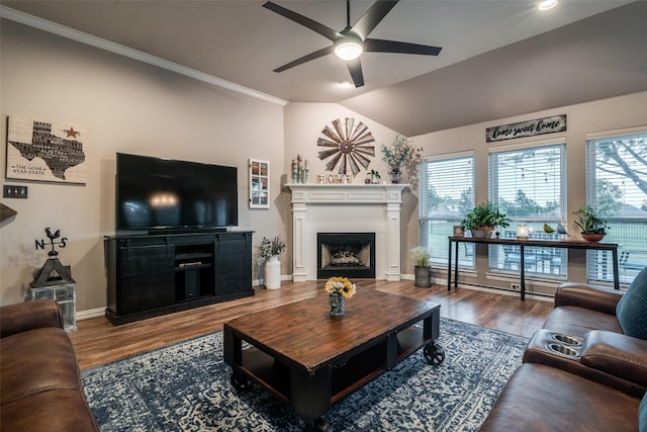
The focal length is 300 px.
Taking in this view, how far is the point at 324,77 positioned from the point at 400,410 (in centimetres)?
398

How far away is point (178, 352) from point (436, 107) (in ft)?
14.9

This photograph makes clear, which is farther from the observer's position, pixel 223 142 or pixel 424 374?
pixel 223 142

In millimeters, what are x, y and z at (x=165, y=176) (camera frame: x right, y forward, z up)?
(-1918, 3594, 478)

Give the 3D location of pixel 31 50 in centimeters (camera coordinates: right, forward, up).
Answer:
(-289, 294, 165)

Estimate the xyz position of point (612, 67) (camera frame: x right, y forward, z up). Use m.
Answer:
(3.14, 3.22, 1.62)

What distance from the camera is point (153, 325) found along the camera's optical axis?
306cm

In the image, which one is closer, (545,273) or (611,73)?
(611,73)

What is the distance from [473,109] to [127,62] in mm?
4602

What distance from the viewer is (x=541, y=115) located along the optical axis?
402 cm

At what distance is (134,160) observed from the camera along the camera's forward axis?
337 cm

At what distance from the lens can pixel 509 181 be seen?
4336 mm

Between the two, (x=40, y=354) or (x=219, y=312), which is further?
(x=219, y=312)

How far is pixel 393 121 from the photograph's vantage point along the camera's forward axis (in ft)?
16.7

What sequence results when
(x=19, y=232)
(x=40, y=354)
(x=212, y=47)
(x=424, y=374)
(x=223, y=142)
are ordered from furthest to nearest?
(x=223, y=142) → (x=212, y=47) → (x=19, y=232) → (x=424, y=374) → (x=40, y=354)

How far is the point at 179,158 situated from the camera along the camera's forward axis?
13.0ft

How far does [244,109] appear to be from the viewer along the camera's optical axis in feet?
15.3

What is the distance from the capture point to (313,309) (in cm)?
227

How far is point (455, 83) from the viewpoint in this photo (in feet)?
13.3

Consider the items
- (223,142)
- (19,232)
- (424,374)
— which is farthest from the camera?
(223,142)

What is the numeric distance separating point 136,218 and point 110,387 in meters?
1.95

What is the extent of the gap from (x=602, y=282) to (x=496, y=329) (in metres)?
1.87

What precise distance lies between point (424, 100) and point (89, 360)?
194 inches
